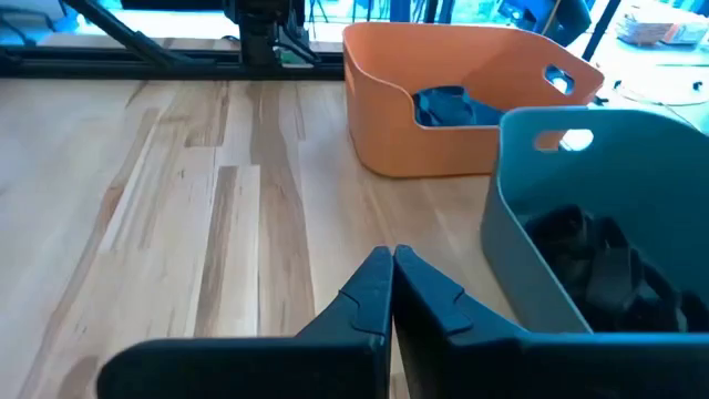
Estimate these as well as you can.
Input: How far off is point <381, 212> from whoever took this picture, in centimetres? A rough figure will do. Answer in JSON.
Output: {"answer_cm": 37}
Input: Estimate the distance that separates point <381, 212> and point <567, 319>. [centimetres] A rough figure will do. Answer in JSON.
Output: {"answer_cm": 19}
Input: Give me the range from the camera to point <521, 62>. [centimetres] A rough figure will do. Answer in JSON.
Output: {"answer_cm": 50}
